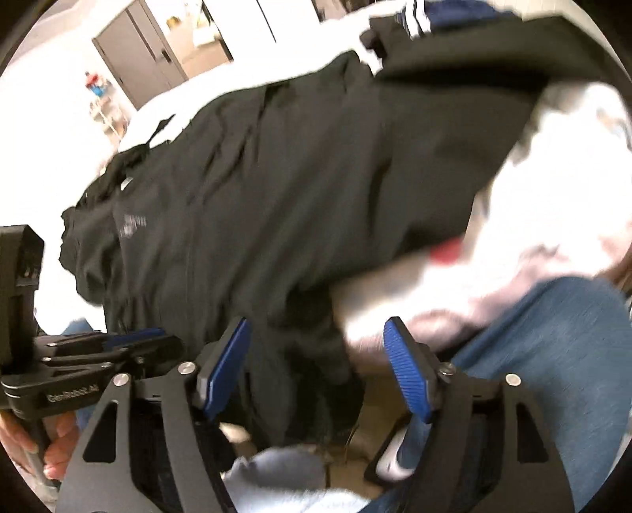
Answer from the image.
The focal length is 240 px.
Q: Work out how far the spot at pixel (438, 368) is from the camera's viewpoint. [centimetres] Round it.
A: 7 cm.
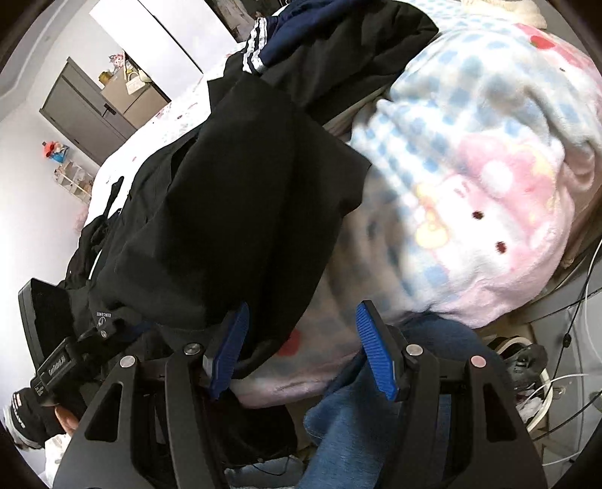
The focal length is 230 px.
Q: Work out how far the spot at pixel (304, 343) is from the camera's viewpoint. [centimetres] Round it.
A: 20 cm.
